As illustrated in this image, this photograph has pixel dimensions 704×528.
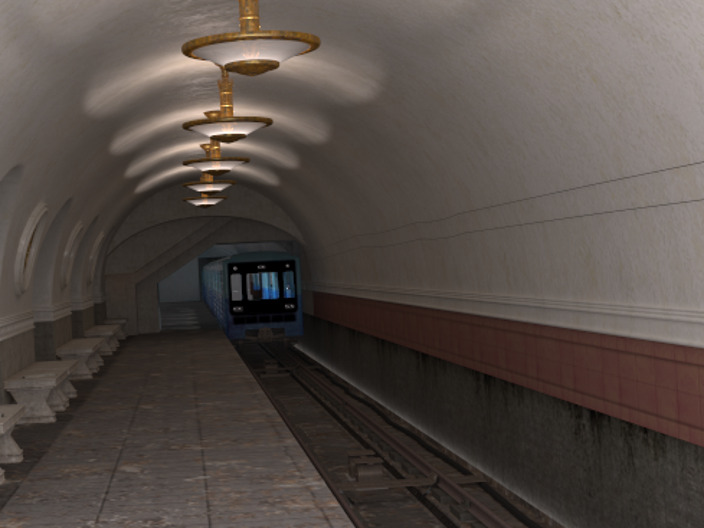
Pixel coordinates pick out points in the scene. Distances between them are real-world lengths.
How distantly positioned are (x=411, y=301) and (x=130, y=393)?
459cm

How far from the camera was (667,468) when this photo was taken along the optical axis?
32.2ft

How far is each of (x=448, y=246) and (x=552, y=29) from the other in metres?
7.52

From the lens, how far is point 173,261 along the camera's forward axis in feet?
116

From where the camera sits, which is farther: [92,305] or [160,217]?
[160,217]

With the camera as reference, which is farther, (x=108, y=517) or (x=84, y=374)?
(x=84, y=374)

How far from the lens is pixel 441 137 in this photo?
45.3 ft

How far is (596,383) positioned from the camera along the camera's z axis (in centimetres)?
1104

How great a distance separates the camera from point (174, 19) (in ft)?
37.6

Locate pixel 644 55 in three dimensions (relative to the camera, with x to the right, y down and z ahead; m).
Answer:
(1.79, -1.29, 8.07)

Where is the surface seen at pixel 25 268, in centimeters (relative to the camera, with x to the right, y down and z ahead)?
(-423, 6, 1624)

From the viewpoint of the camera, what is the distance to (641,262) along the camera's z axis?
9.74 metres

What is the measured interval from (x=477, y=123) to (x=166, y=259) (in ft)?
76.2

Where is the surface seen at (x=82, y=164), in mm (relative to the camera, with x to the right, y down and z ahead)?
(-3716, -1374, 17399)

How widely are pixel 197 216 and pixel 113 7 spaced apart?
23.3m

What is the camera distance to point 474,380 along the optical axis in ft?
52.8

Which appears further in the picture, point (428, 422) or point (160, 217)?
point (160, 217)

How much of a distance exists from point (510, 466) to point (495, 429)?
0.68 m

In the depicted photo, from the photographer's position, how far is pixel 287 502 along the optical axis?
29.4ft

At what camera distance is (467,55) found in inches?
424

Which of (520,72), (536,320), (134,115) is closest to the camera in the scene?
(520,72)

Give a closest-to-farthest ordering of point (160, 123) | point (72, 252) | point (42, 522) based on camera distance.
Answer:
point (42, 522), point (160, 123), point (72, 252)

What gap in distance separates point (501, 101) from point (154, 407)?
6605 millimetres
